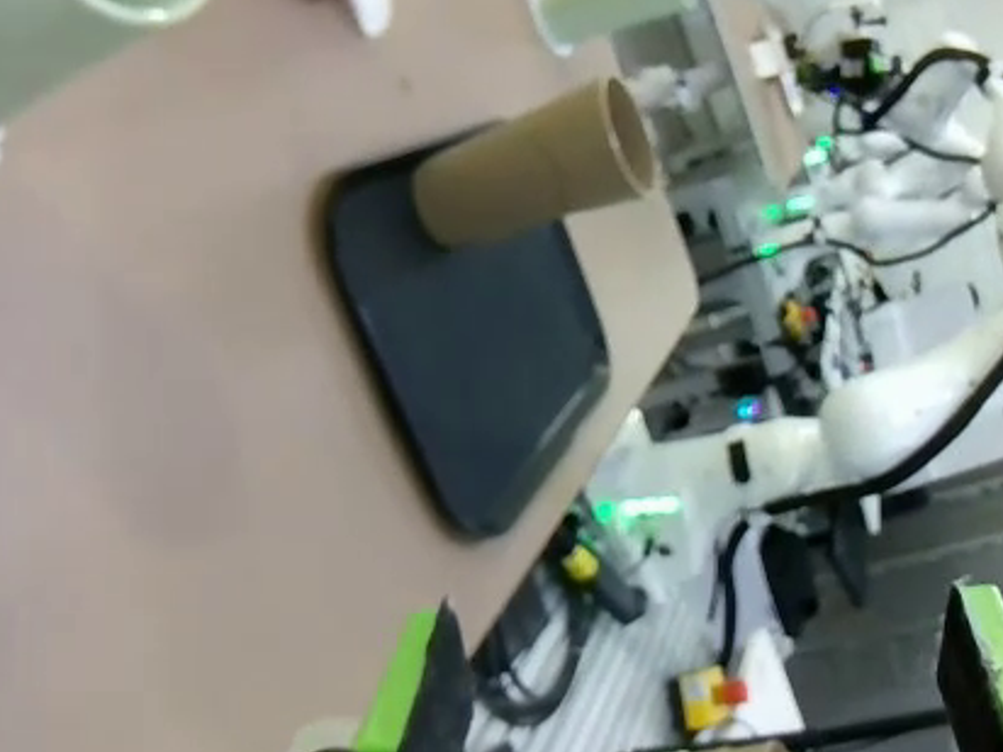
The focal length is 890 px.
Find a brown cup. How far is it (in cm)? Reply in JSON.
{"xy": [578, 154], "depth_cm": 55.4}
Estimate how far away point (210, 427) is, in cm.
39.0
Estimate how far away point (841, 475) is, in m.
1.005
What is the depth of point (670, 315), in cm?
108.1
